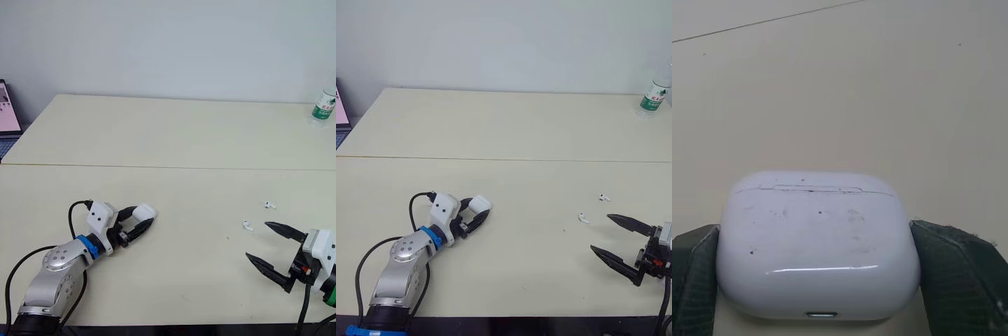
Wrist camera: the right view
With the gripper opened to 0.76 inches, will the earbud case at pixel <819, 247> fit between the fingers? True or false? False
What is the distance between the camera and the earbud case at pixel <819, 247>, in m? That's 0.086 metres.
